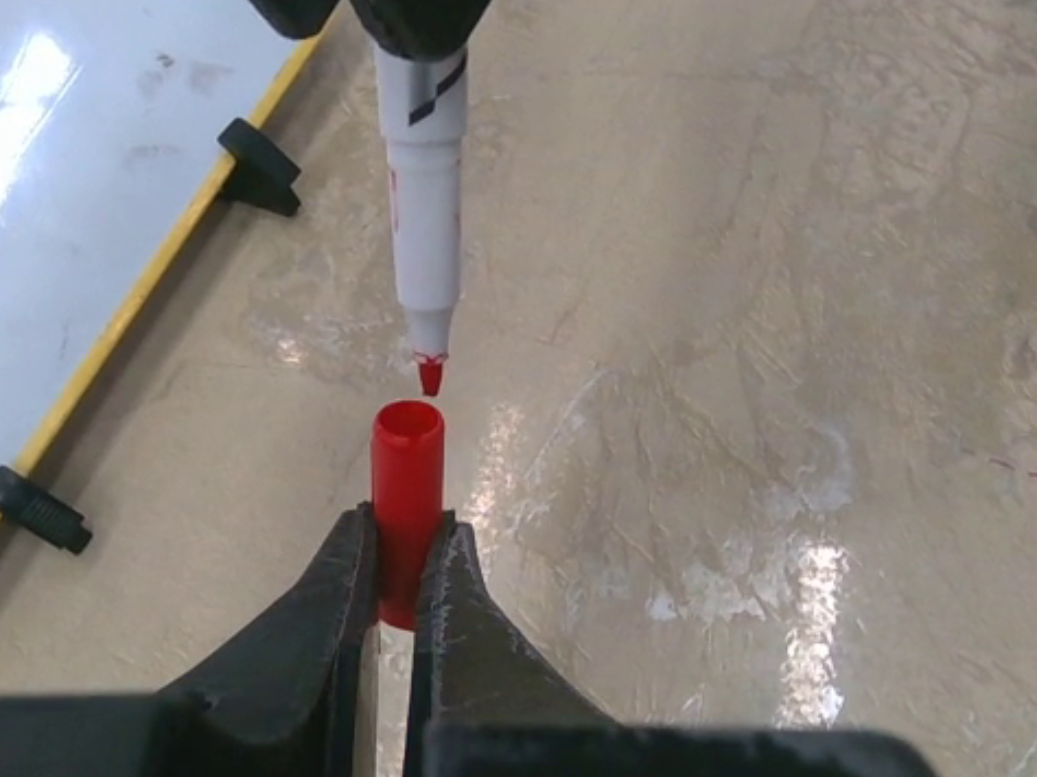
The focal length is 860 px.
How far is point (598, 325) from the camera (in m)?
0.307
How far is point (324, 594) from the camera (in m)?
0.102
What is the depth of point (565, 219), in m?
0.328
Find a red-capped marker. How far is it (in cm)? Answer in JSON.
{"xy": [408, 430], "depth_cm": 12.7}
